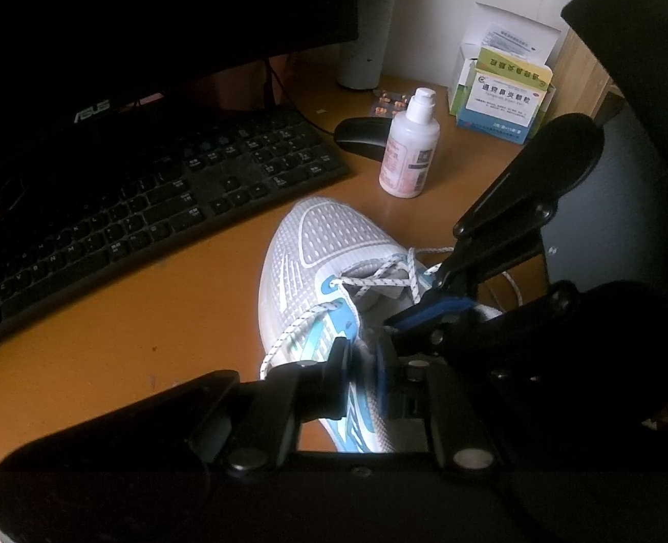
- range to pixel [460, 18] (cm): 46.2
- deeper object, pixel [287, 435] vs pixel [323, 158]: pixel [323, 158]
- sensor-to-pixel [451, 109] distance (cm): 47.7
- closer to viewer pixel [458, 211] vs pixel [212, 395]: pixel [212, 395]
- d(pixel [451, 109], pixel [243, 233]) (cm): 34.3
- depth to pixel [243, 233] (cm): 31.7
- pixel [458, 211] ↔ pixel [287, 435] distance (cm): 33.0
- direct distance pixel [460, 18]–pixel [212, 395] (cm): 59.8
